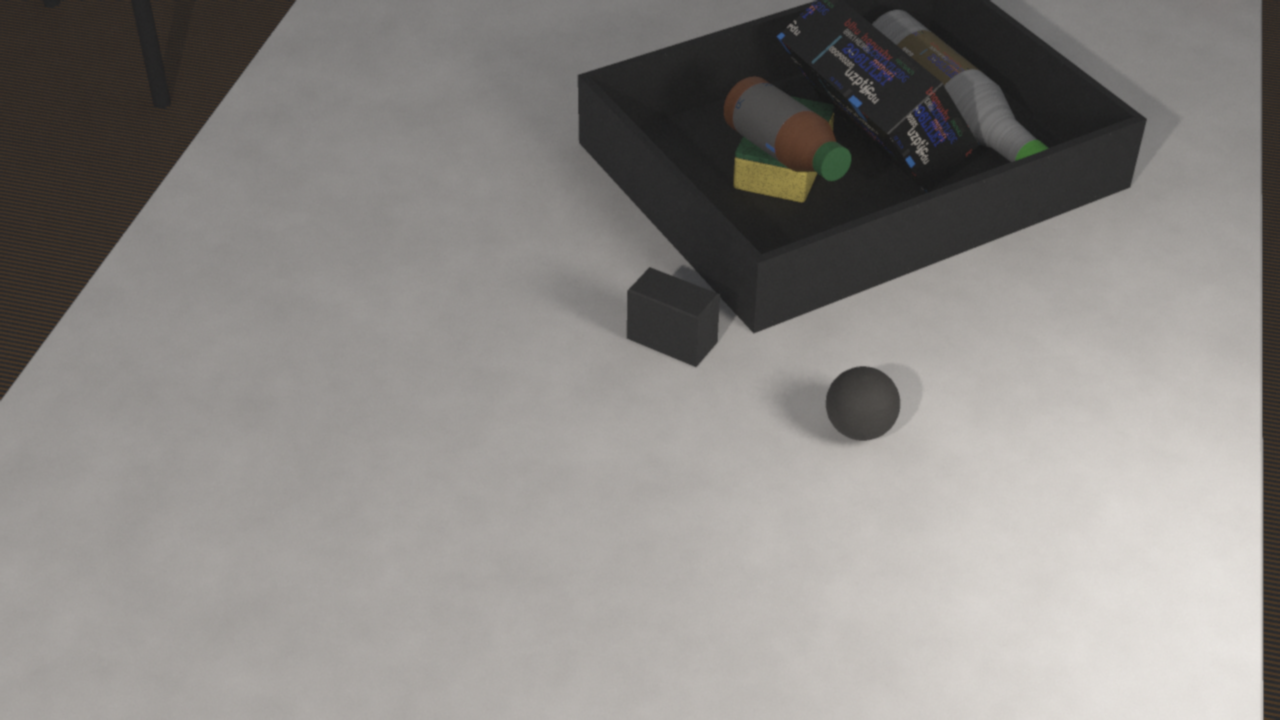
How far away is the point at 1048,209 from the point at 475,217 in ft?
1.64

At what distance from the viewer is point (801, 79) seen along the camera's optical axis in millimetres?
1722

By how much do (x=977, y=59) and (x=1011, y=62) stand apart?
5.2 cm

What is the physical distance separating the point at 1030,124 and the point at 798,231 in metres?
0.28

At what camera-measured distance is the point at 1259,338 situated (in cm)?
146.0

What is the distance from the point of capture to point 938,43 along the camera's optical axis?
1.66 meters

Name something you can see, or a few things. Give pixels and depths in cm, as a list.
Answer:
- block (672, 316): 140.6 cm

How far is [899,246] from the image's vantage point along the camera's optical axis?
4.879ft

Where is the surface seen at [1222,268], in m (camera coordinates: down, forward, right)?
(-0.078, 1.525, 0.496)

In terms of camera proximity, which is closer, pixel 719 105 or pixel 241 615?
pixel 241 615

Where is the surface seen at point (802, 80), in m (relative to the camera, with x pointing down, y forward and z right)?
(-0.269, 1.721, 0.156)

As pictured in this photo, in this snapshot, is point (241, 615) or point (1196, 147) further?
point (1196, 147)

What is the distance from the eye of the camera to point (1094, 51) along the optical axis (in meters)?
1.77

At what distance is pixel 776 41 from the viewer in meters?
1.69

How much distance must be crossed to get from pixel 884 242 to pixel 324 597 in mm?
543

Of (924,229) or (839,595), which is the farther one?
(924,229)

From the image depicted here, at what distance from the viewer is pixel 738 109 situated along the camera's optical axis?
5.083 ft

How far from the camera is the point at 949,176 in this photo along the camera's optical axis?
1611mm
